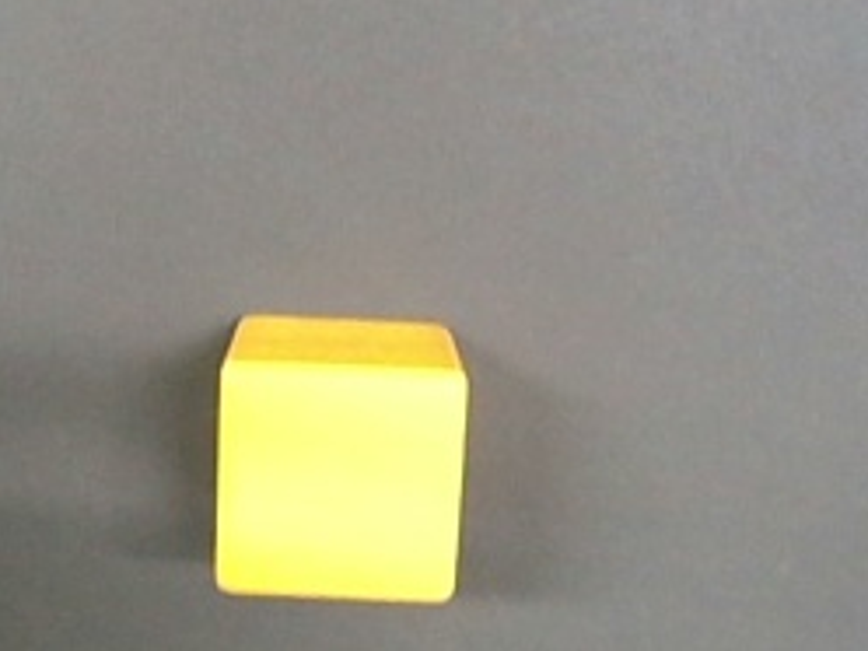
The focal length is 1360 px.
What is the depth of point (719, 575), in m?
0.333
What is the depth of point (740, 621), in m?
0.335
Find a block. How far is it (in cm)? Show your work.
Pixel: (341, 460)
Opposite edges: (334, 601), (346, 318)
Apparent size = √((346 - 334)² + (601 - 318)²) = 283 px
Real size ≈ 6.4 cm
Distance from the camera = focal length · real size / apparent size = 1360 · 6.4 / 283 = 30.8 cm
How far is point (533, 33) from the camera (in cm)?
31.2
